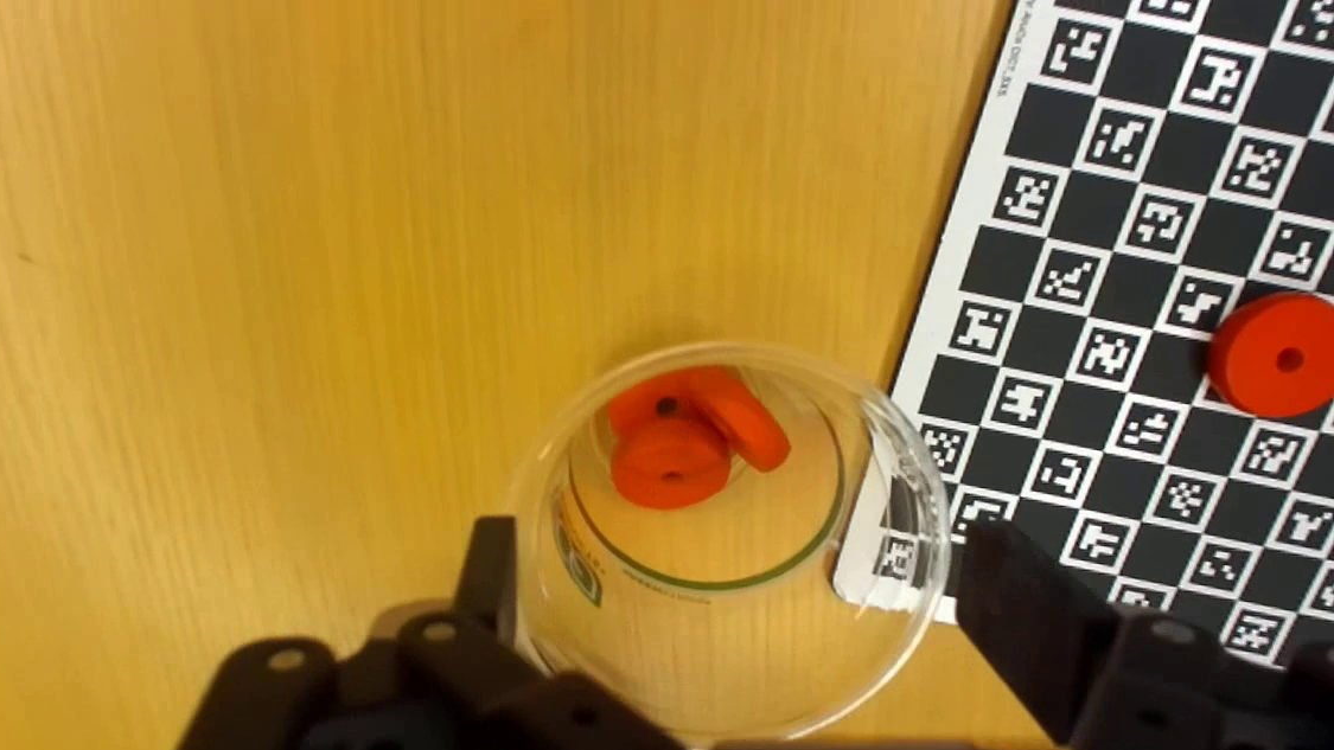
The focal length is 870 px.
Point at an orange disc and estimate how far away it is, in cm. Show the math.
Position in the image: (1272, 341)
Endpoints: (1271, 296), (1271, 417)
Apparent size = 417 - 296 = 121 px
True size ≈ 3.6 cm
Depth = focal length * true size / apparent size = 870 * 3.6 / 121 = 25.9 cm
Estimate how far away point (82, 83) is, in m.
0.256
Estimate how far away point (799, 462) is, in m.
0.291
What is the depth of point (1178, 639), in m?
0.114
